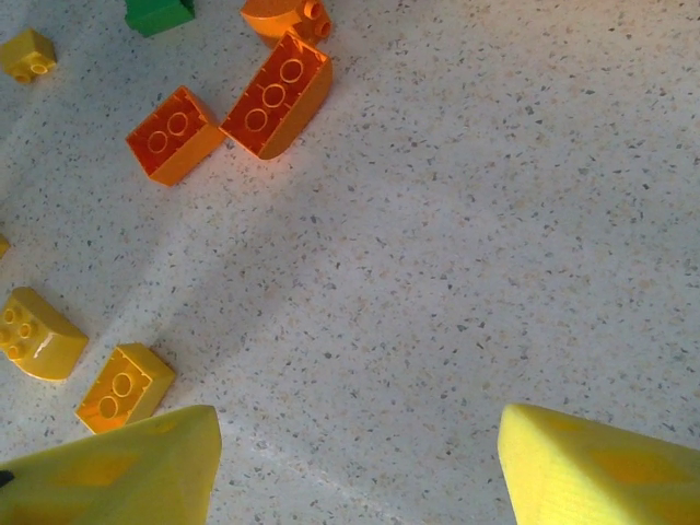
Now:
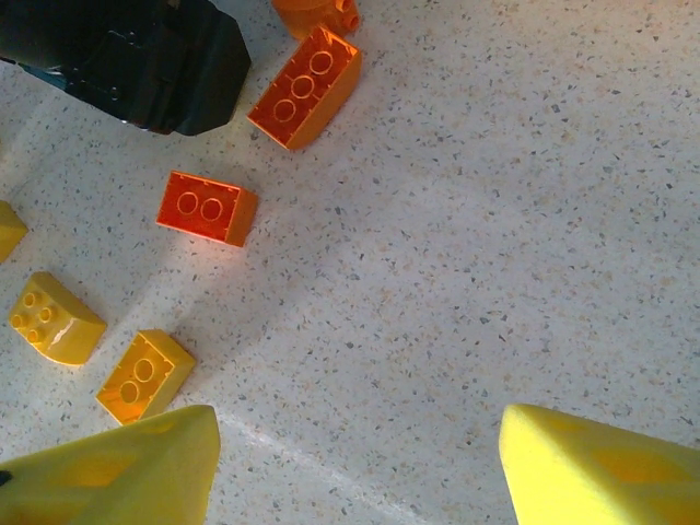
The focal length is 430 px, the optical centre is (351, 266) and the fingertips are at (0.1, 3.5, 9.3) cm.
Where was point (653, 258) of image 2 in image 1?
[631, 261]
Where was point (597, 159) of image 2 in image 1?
[573, 160]
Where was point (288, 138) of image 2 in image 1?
[259, 148]
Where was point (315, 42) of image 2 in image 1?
[286, 49]
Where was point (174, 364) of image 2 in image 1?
[152, 378]
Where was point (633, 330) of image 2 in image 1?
[613, 335]
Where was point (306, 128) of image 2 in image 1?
[278, 137]
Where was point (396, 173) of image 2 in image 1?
[371, 180]
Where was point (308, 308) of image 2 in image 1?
[286, 319]
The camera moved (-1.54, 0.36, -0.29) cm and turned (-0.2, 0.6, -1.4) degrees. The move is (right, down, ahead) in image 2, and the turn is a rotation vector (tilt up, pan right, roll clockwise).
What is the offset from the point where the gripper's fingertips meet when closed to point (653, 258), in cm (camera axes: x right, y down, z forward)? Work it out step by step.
Same point in image 1: (631, 261)
Lens distortion: small
Without the rotation = (631, 261) rotated by (0.2, -0.6, 1.4) degrees = (625, 266)
Parallax in x = 625 - 653 = -28 px
Pixels from centre = 625 - 351 = 274 px
Depth = (focal length · move right - pixels from centre · move ahead) / parallax = (430 · (-1.54) - 274 · (-0.29)) / (-28) = (-662.2 - (-79.46)) / (-28) = -582.74 / (-28) = 20.8 cm
Right of the camera ≈ 14.8 cm
Down from the camera ≈ -0.4 cm
From the fingertips = (right, down, depth) - fingertips = (14.8, -0.4, 20.8) - (0.1, 3.5, 9.3) = (14.7, -3.9, 11.5) cm
Between the fingers? no
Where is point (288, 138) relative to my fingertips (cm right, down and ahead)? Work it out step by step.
Same point in image 1: (259, 148)
Lens distortion: small
Without the rotation = (259, 148) rotated by (0.2, -0.6, 1.4) degrees = (257, 144)
Parallax in x = 257 - 288 = -31 px
Pixels from centre = 257 - 351 = -94 px
Depth = (focal length · move right - pixels from centre · move ahead) / parallax = (430 · (-1.54) - (-94) · (-0.29)) / (-31) = (-662.2 - 27.26) / (-31) = -689.46 / (-31) = 22.2 cm
Right of the camera = (x - centre x) · depth / focal length = (288 - 351) · 22.2 / 430 = -3.3 cm
Down from the camera = (y - centre y) · depth / focal length = (138 - 266) · 22.2 / 430 = -6.6 cm
From the fingertips = (right, down, depth) - fingertips = (-3.3, -6.6, 22.2) - (0.1, 3.5, 9.3) = (-3.4, -10.1, 12.9) cm
Between the fingers? no
